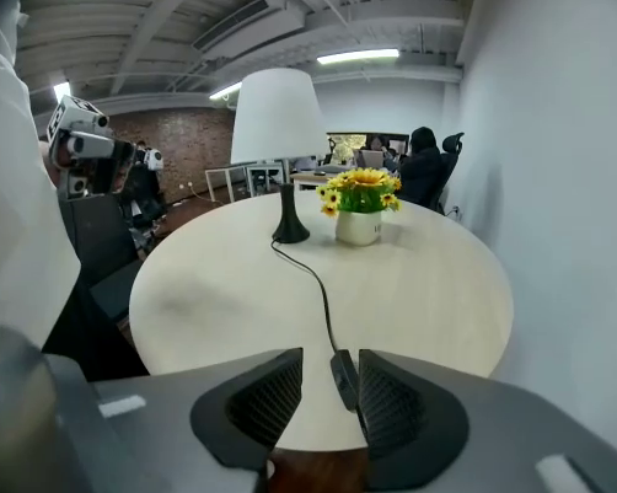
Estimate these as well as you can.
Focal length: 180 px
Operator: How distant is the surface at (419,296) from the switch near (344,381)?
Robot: 7.3 in
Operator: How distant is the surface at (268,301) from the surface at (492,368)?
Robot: 12.1 in
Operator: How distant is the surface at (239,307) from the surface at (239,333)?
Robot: 1.8 in
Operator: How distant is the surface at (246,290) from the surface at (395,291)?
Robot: 9.3 in
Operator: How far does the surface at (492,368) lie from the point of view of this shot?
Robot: 4.9 in
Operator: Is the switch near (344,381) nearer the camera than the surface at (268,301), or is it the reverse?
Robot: the switch near (344,381)
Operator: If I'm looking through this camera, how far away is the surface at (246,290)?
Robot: 11.3 in
